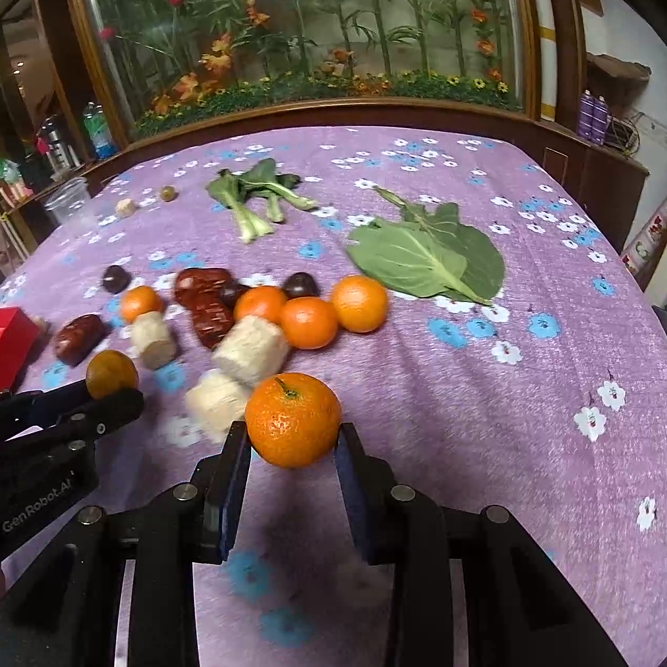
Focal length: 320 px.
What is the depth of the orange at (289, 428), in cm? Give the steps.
Real span: about 3.5 cm
Edges: (282, 467), (301, 373)
Apparent span = sqrt((301 - 282)^2 + (467 - 373)^2) = 96 px
Distance = focal length * real span / apparent span = 320 * 3.5 / 96 = 11.7 cm
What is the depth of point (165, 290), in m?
0.259
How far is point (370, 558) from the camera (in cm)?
6.1
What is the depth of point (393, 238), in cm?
22.8
